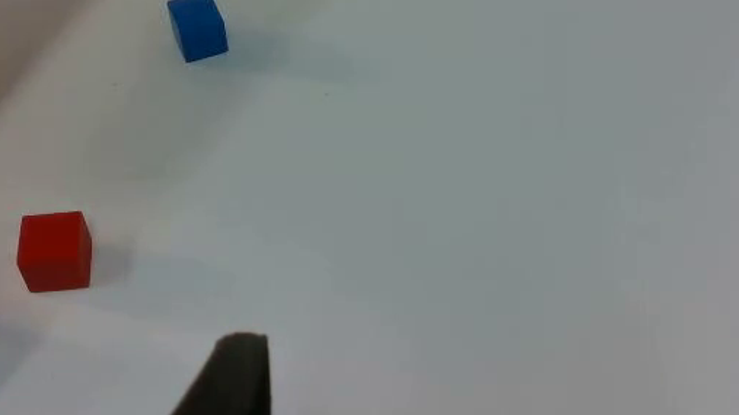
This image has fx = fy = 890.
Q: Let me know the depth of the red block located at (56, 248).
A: Roughly 42.8 centimetres.
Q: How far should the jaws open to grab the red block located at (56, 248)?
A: Around 3.5 centimetres, I'd say.
